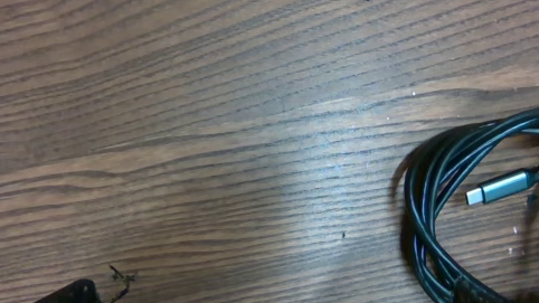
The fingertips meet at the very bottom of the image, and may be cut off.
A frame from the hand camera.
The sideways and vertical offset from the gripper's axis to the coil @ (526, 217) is 12.9 cm right and 3.1 cm down.
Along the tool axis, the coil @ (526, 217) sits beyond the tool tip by 8.8 cm.
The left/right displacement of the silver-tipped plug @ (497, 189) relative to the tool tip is 10.4 cm right.
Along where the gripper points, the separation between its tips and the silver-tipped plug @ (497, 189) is 8.0 cm.
